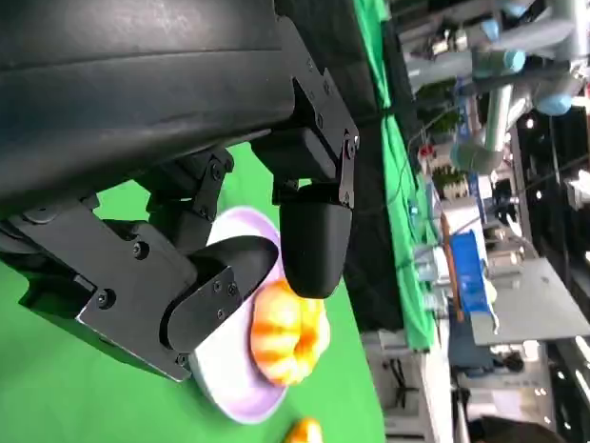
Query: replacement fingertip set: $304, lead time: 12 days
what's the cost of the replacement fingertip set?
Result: The replacement fingertip set costs $304.
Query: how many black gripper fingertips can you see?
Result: Two black fingertips are visible.
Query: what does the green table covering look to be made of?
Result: It looks like fabric, probably a cloth sheet.
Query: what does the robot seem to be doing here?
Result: It looks like the gripper is reaching for, or has just let go of, an orange pumpkin-like item on a plate.
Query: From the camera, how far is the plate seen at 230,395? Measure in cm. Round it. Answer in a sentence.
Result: It's roughly 33 centimetres from the lens.
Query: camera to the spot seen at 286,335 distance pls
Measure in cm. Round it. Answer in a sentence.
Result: Its depth is about 37 centimetres.
